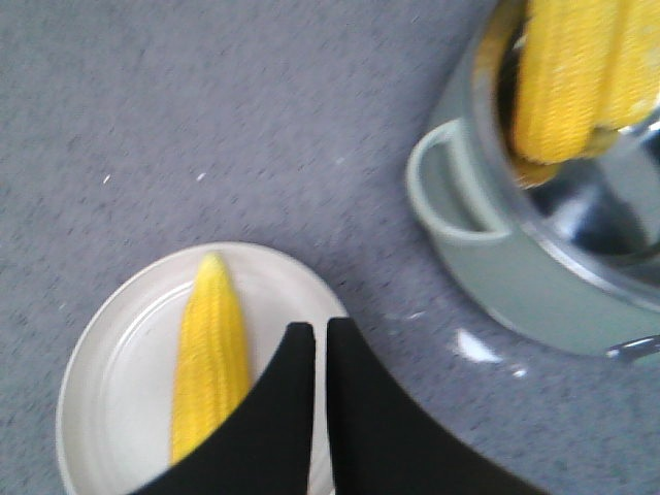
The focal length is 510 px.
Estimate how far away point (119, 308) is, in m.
0.341
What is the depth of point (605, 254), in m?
0.365
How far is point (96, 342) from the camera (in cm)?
33.4
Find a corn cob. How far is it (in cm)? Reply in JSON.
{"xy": [211, 381], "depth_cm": 30.3}
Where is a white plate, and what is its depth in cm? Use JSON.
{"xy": [116, 394], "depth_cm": 33.2}
